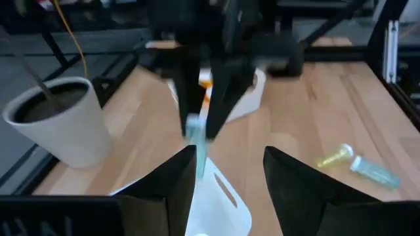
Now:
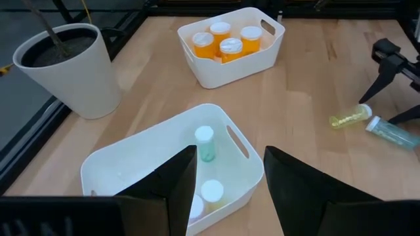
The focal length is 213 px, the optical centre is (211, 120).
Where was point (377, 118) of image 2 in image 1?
[359, 157]
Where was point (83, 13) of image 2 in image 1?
[77, 56]
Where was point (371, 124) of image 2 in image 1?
[354, 163]
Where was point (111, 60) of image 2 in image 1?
[102, 108]
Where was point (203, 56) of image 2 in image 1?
hidden
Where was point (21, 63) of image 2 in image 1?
[13, 120]
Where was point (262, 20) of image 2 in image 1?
hidden
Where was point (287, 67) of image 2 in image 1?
[271, 110]
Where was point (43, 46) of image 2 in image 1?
[35, 100]
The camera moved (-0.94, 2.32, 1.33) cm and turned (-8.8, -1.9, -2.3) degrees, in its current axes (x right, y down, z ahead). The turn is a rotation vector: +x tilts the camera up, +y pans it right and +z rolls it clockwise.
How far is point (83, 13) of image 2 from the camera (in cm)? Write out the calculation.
In image 1: (77, 56)
Lens distortion: small
With the camera's turn undone = (77, 56) rotated by (8.8, 1.9, 2.3) degrees = (82, 14)
Shift in x = 82 − 83 = -1 px, too small to triangulate
Estimated depth ≈ 270.4 cm
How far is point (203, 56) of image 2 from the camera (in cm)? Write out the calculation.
In image 1: hidden, so can't triangulate
Estimated depth ≈ 45.1 cm
